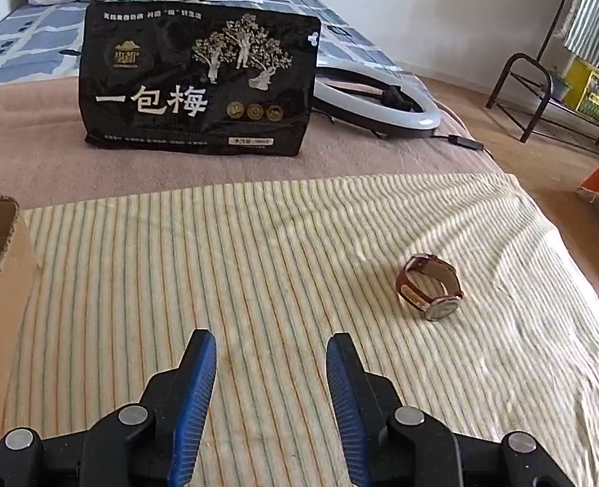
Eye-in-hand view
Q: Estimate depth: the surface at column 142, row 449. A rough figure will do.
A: Approx. 67 millimeters.
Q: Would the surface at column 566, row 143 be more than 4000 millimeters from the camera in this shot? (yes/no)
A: No.
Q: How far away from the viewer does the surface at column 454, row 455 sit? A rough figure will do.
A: Approx. 63 millimeters.
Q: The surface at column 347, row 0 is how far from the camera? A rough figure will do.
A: Approx. 1462 millimeters.
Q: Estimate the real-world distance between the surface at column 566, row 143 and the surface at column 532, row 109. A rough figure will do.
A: Approx. 313 millimeters.
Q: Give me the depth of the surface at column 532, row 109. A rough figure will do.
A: Approx. 2062 millimeters.
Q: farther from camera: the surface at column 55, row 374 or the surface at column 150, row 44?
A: The surface at column 150, row 44.
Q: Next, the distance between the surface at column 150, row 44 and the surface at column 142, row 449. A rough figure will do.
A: Approx. 355 millimeters.
